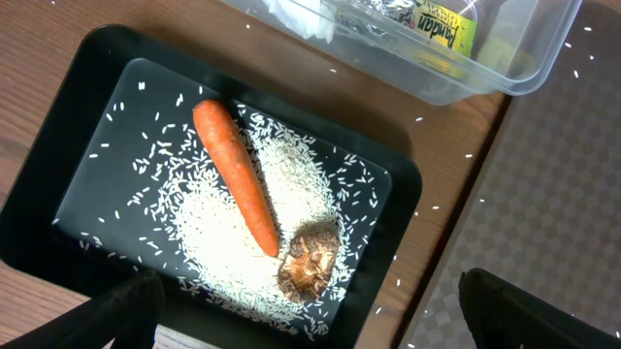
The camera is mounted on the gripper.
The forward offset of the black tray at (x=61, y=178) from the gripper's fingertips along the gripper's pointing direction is 0.150 m.
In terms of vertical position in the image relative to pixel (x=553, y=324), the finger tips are further up.
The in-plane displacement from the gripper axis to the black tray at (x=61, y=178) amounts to 0.199 m to the left and 0.039 m down.
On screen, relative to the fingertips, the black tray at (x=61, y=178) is higher.
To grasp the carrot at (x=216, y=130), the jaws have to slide left.
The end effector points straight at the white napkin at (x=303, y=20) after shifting 0.007 m to the left and 0.073 m up.
